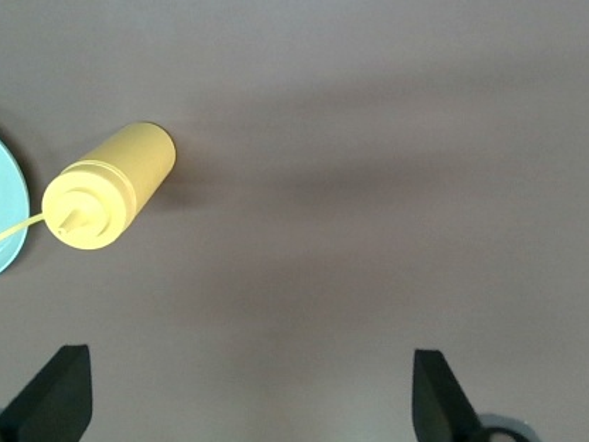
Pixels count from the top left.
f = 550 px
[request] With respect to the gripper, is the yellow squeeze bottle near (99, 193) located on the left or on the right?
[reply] left
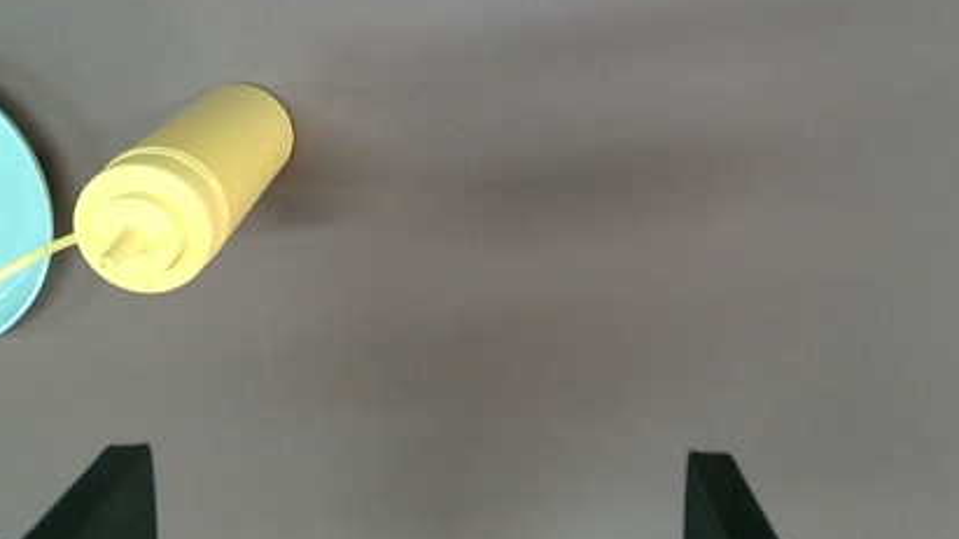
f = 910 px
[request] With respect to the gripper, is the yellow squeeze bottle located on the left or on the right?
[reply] left
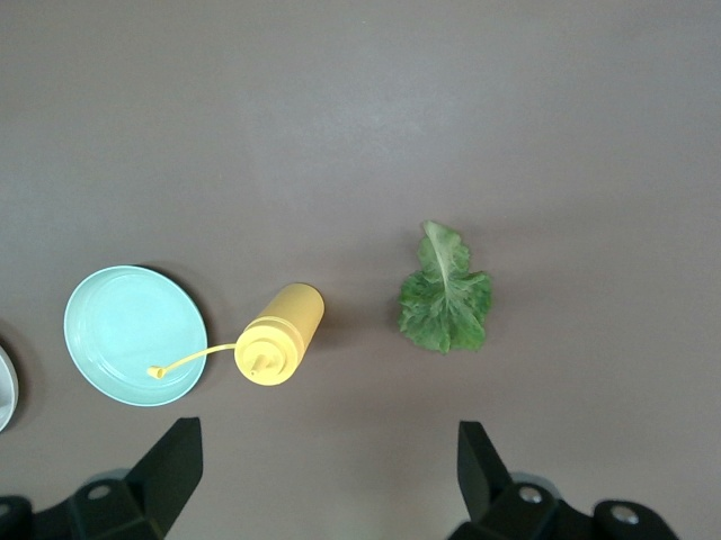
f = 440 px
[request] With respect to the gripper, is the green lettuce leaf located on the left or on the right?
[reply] right
